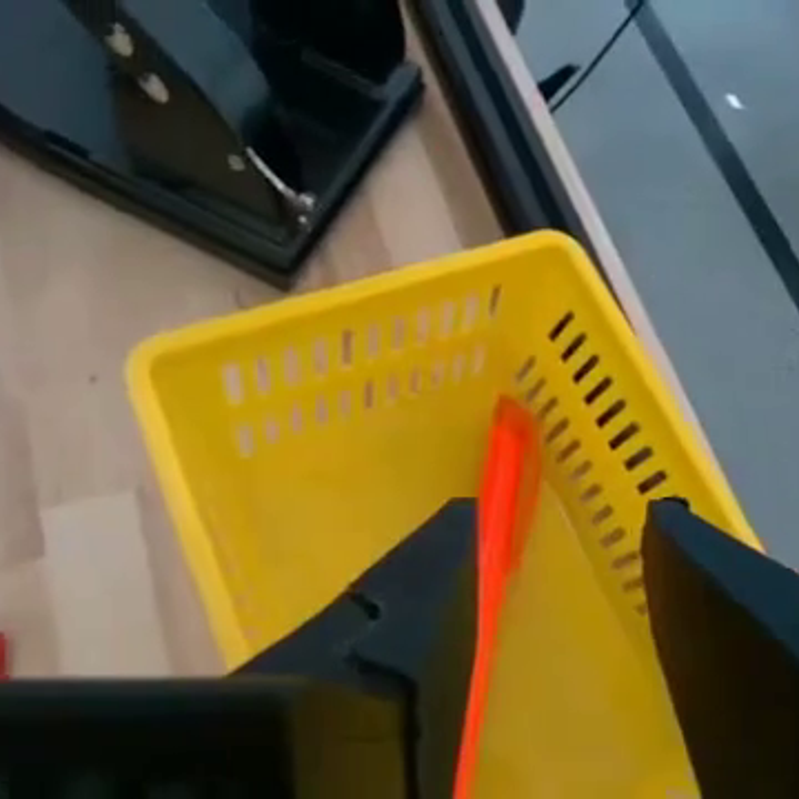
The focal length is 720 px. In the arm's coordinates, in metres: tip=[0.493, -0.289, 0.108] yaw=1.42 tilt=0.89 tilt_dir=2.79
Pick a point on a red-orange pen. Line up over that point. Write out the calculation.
Red-orange pen: pixel (496, 553)
Where the gripper would land: (449, 648)
Offset right in the image ≈ 0.010 m
Offset up in the image ≈ 0.023 m
Image right, in the arm's axes = (cos(yaw), sin(yaw)) = (cos(1.42), sin(1.42)) = (0.150, 0.989)
Image up, in the arm's axes = (-sin(yaw), cos(yaw)) = (-0.989, 0.150)
Move = offset right × image right + offset up × image up = 0.010 × (0.150, 0.989) + 0.023 × (-0.989, 0.150) = (-0.021, 0.013) m
New position = tip + move = (0.493, -0.289) + (-0.021, 0.013) = (0.472, -0.276) m
Distance to move = √((-0.021)² + 0.013²) = 0.025 m
Lined up before moving (within 0.02 m)? 0.025 ≥ 0.02, so no
